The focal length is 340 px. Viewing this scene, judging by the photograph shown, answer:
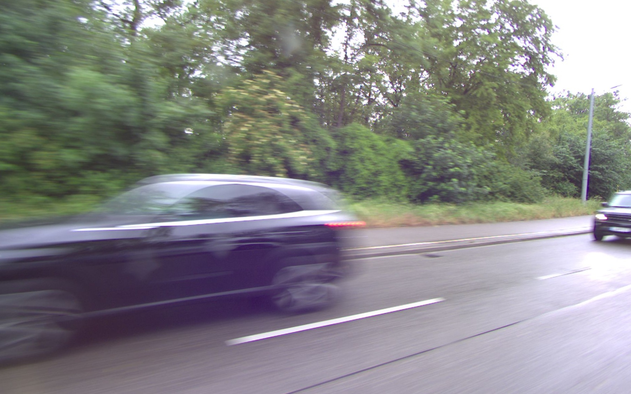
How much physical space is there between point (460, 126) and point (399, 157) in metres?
7.24

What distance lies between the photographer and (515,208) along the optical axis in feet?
61.5

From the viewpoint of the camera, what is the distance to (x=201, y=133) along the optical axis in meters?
13.6

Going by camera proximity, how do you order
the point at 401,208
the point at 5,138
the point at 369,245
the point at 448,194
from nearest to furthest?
the point at 369,245 → the point at 5,138 → the point at 401,208 → the point at 448,194

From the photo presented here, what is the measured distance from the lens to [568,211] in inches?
893

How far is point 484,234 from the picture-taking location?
11.7m

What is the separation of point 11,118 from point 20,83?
3.12 feet

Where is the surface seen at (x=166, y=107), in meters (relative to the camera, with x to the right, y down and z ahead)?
(-4.79, -2.76, 11.03)

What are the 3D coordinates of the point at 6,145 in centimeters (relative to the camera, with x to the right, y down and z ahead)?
(-786, -126, 877)

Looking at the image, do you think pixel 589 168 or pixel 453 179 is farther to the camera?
pixel 589 168

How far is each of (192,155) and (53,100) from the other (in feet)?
13.8

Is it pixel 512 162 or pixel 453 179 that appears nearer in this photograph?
pixel 453 179

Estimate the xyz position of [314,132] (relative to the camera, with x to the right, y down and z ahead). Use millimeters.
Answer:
(-64, -2855, 15786)

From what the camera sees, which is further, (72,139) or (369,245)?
(72,139)

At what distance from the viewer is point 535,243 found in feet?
35.2

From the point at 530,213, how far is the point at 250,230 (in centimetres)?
2006

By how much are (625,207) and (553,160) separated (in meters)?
22.0

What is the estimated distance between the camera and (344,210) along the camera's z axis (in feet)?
15.7

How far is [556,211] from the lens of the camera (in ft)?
69.6

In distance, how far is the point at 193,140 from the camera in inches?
525

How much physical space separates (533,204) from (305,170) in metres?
13.8

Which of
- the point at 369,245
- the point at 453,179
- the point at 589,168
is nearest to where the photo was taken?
the point at 369,245

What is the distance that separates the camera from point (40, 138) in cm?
915
